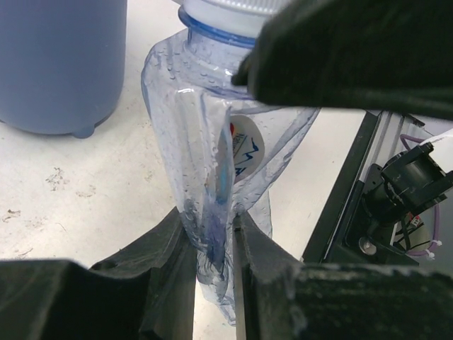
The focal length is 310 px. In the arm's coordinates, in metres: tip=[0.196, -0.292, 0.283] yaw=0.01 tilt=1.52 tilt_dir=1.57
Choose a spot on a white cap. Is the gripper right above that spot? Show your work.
White cap: at (238, 17)
Spot straight below the gripper: (165, 317)
Offset right in the image ≈ -0.011 m (as if seen from straight overhead; perspective puts the point's pixel right of the landing spot)
Offset up in the image ≈ 0.023 m
Image right, in the arm's axes = (cos(yaw), sin(yaw)) = (cos(0.01), sin(0.01)) = (1.000, 0.010)
Image up, in the arm's axes = (-sin(yaw), cos(yaw)) = (-0.010, 1.000)
Move = offset right · image right + offset up · image up = -0.011 · (1.000, 0.010) + 0.023 · (-0.010, 1.000) = (-0.011, 0.023) m
Goal = tip + move = (0.196, -0.292) + (-0.011, 0.023) = (0.185, -0.269) m
Distance to move = √((-0.011)² + 0.023²) = 0.025 m
Lined up (within 0.02 m)? 0.025 ≥ 0.02, so no
